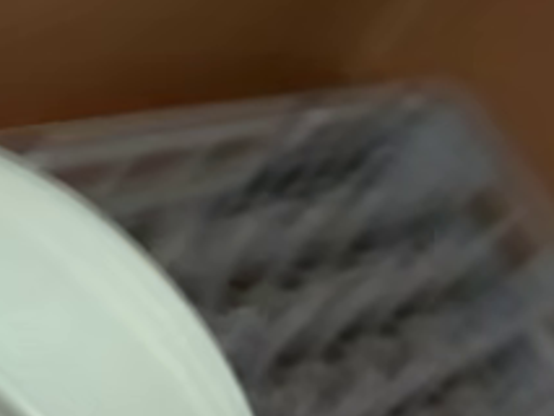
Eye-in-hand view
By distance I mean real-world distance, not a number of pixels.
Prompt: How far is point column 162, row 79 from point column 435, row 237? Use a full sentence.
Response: Point column 162, row 79 and point column 435, row 237 sit about 0.226 m from each other.

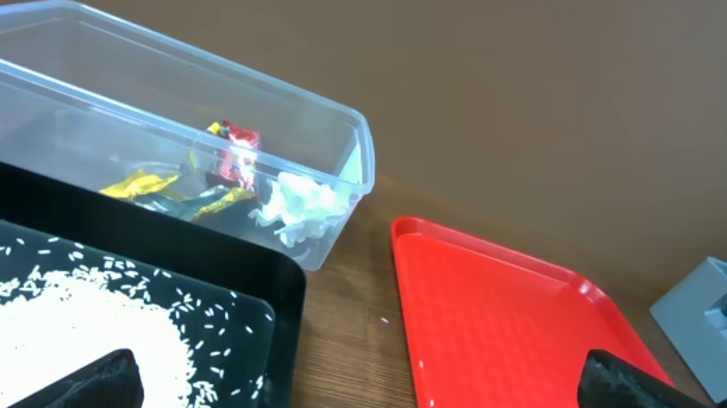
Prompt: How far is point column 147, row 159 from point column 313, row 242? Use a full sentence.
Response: Point column 147, row 159 and point column 313, row 242 sit about 0.138 m from each other.

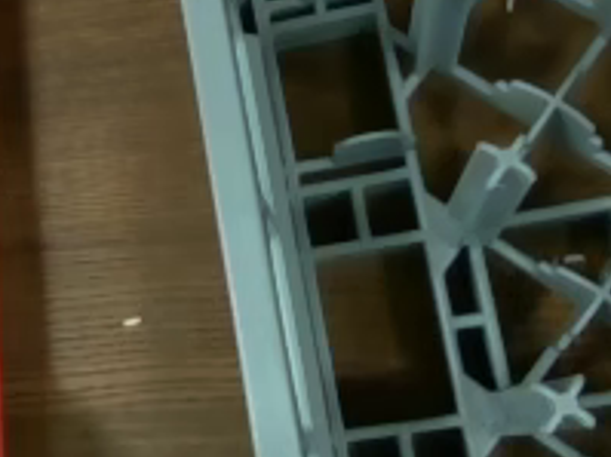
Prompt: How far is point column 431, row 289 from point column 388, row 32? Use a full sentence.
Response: Point column 431, row 289 and point column 388, row 32 sit about 0.078 m from each other.

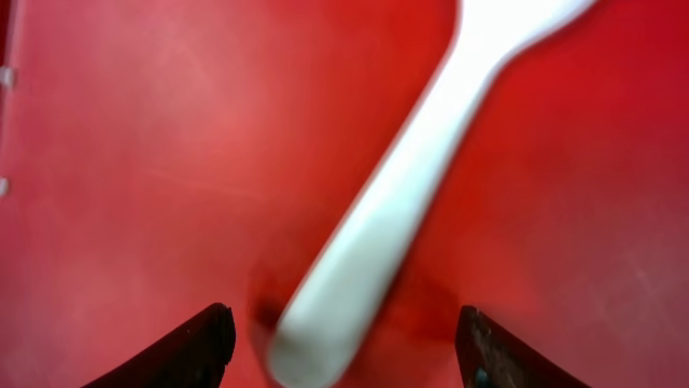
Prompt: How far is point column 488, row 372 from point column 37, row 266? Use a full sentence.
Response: Point column 488, row 372 and point column 37, row 266 sit about 0.140 m from each other.

